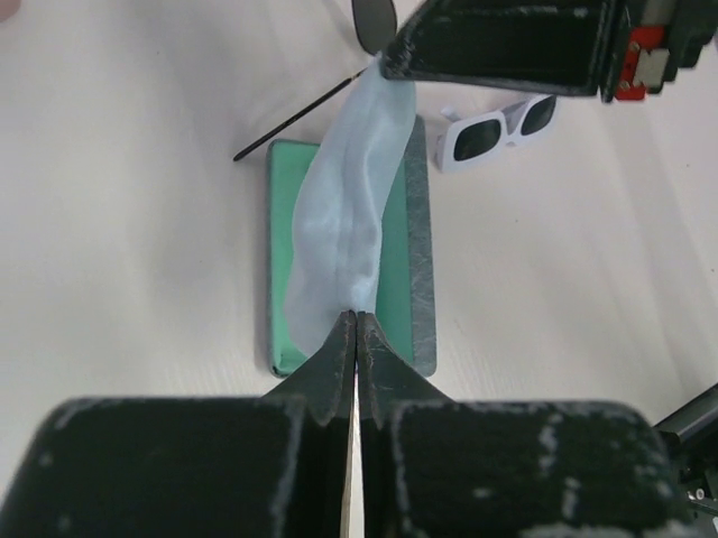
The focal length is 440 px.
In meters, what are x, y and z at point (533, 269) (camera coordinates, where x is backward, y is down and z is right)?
(-0.388, -0.003, 0.151)

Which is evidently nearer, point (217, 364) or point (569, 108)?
point (217, 364)

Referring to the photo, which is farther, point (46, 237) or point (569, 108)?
point (569, 108)

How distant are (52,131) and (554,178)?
40.0 cm

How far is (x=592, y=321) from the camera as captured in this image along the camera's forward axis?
406 millimetres

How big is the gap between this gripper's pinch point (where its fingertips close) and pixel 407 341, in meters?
0.10

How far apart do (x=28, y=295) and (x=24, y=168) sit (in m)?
0.07

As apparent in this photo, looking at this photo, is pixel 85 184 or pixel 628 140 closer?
pixel 85 184

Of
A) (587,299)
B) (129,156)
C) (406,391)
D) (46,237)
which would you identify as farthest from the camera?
(587,299)

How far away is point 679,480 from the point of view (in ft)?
1.34

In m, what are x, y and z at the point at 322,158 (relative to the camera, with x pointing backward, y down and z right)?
(-0.182, -0.047, -0.017)

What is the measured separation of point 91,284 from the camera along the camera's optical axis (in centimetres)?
25.8

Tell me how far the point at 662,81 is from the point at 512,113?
27.3cm

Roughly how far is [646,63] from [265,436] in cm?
14.9

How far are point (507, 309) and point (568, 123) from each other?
0.680 feet

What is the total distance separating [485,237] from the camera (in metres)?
0.37

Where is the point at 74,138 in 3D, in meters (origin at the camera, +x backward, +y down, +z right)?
(-0.266, -0.082, -0.177)

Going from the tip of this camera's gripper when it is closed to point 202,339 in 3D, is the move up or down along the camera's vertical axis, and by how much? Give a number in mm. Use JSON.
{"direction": "down", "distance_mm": 24}

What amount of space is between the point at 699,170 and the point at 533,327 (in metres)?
0.32

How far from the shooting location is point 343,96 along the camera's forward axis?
342mm

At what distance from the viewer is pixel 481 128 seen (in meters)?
0.35

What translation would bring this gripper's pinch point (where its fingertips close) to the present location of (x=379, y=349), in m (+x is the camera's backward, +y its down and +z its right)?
(0.040, 0.001, 0.006)

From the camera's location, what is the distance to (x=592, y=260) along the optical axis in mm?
418

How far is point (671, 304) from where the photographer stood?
1.480 ft

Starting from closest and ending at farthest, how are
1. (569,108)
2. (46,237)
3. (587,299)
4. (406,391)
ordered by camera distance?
1. (406,391)
2. (46,237)
3. (587,299)
4. (569,108)

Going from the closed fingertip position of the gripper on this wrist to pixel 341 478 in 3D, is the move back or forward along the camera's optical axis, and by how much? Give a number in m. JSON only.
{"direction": "back", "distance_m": 0.094}

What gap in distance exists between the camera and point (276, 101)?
0.32 metres
